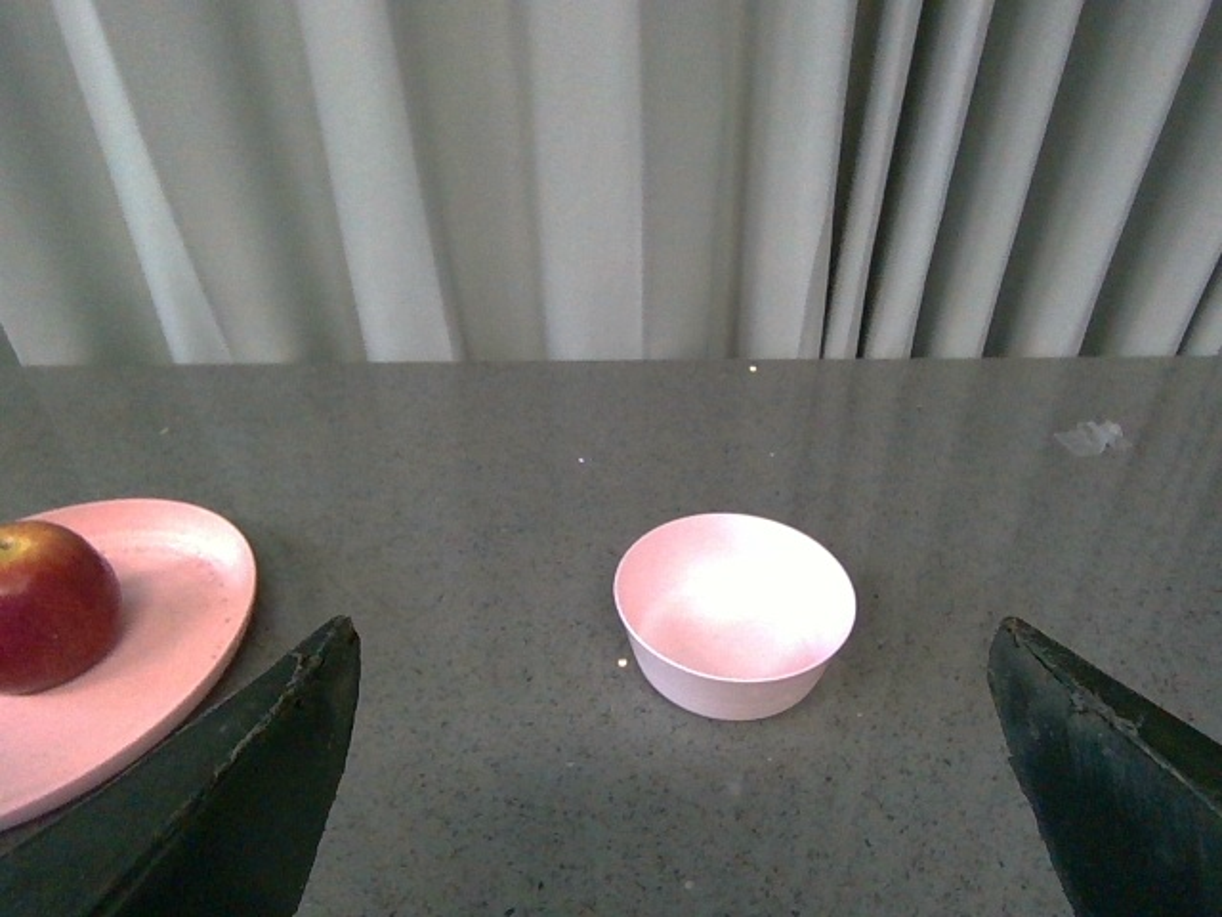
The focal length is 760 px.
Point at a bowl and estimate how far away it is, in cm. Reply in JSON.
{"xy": [736, 606], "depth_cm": 43.6}
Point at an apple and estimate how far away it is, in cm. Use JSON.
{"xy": [62, 597], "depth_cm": 37.1}
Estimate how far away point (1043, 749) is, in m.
0.088
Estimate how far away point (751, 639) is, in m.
0.416
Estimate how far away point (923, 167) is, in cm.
58.7
